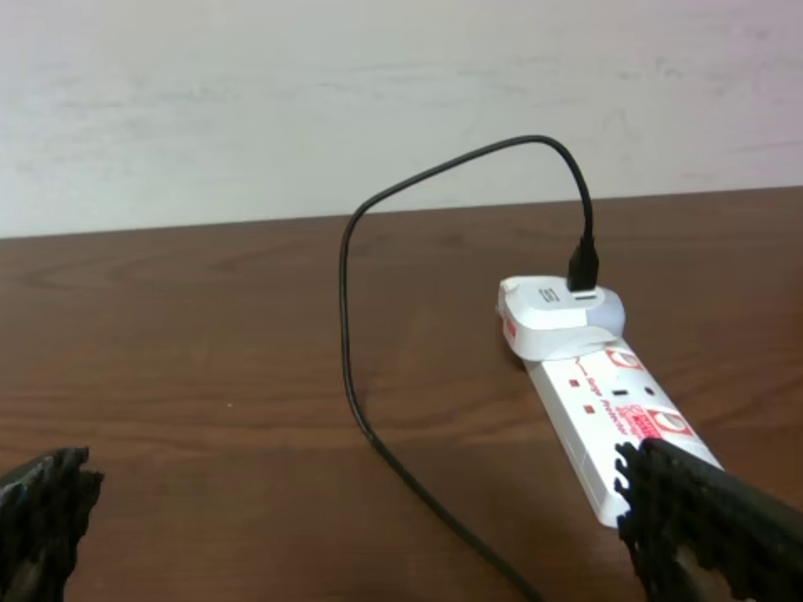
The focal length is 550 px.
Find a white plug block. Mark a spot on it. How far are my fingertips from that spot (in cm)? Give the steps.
Where the fingertips would meet: at (343, 497), depth ≈ 9.5 cm
White plug block: at (608, 403), depth ≈ 29.4 cm
Ahead = object depth − fingertip depth = 29.4 − 9.5 = 19.9 cm
Right of the fingertips ≈ 14.3 cm
Down from the fingertips ≈ 2.3 cm
Distance = √(ahead² + right² + down²) = √(19.9² + 14.3² + 2.3²) = 24.6 cm
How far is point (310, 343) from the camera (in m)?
0.411
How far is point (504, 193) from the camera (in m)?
0.614
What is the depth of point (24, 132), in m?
0.573
